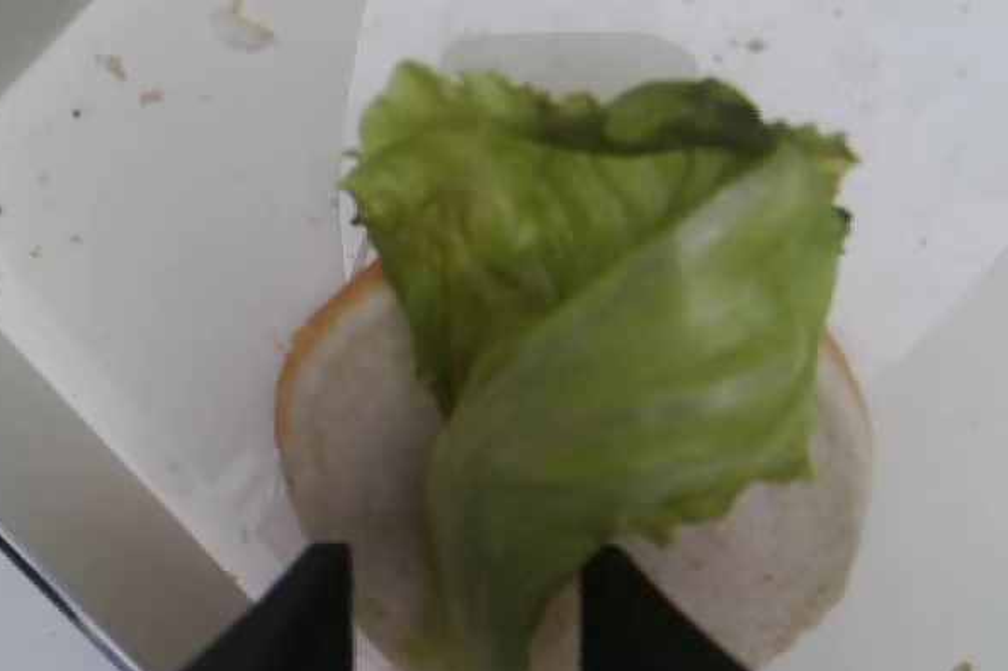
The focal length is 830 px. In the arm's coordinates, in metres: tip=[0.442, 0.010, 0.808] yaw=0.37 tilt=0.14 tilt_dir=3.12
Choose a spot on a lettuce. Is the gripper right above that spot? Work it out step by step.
Lettuce: pixel (609, 270)
Spot straight below the gripper: (467, 611)
Error right in the picture ≈ 0.018 m
Error up in the picture ≈ 0.051 m
Picture right, in the arm's axes = (cos(yaw), sin(yaw)) = (cos(0.37), sin(0.37)) = (0.932, 0.362)
Picture up, in the arm's axes = (-sin(yaw), cos(yaw)) = (-0.362, 0.932)
Move = error right · picture right + error up · picture up = 0.018 · (0.932, 0.362) + 0.051 · (-0.362, 0.932) = (-0.002, 0.054) m
New position = tip + move = (0.442, 0.010) + (-0.002, 0.054) = (0.440, 0.064) m
Distance to move = √((-0.002)² + 0.054²) = 0.054 m
Lined up (within 0.02 m)? 0.054 ≥ 0.02, so no
